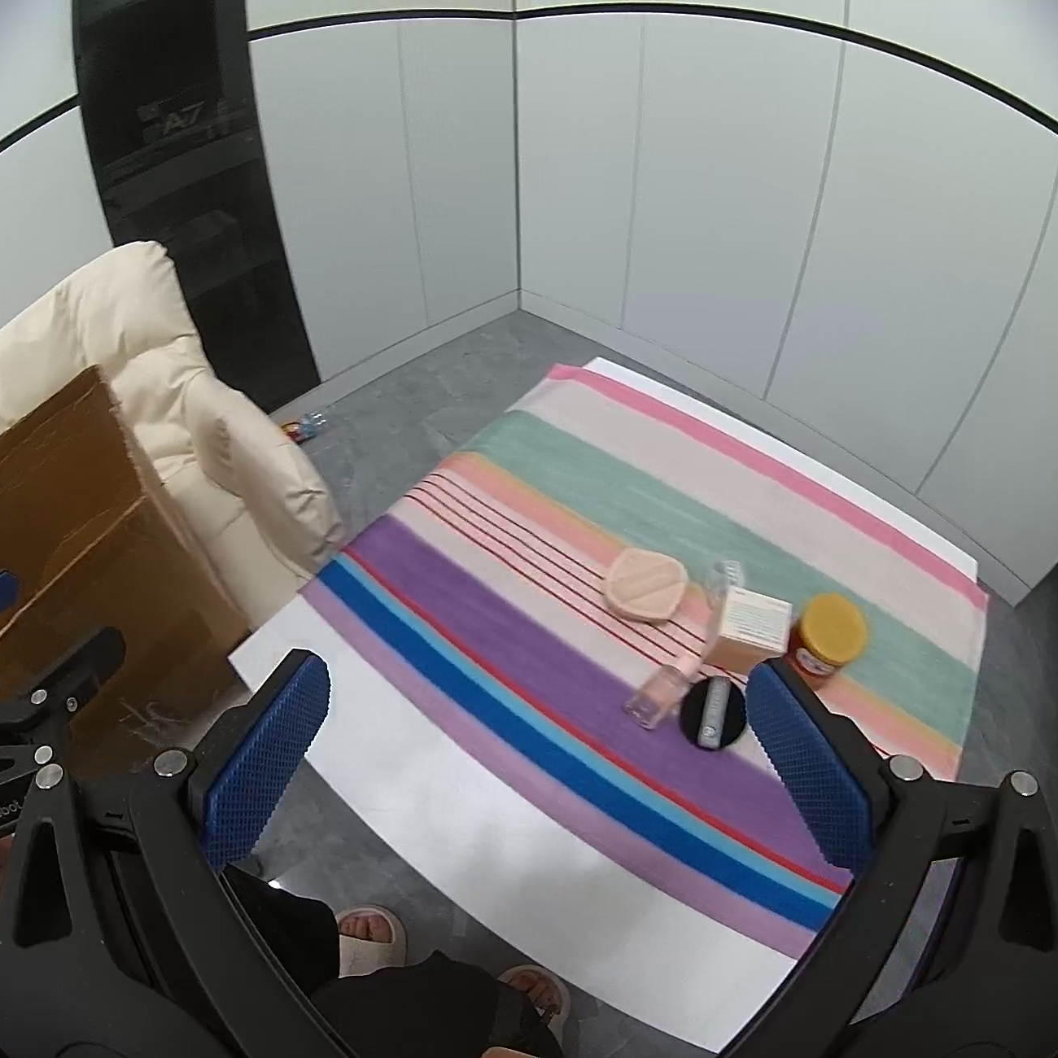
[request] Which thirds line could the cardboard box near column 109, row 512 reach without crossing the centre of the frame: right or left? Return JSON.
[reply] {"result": "left"}
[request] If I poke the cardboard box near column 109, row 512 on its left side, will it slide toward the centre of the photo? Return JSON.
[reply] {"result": "yes"}
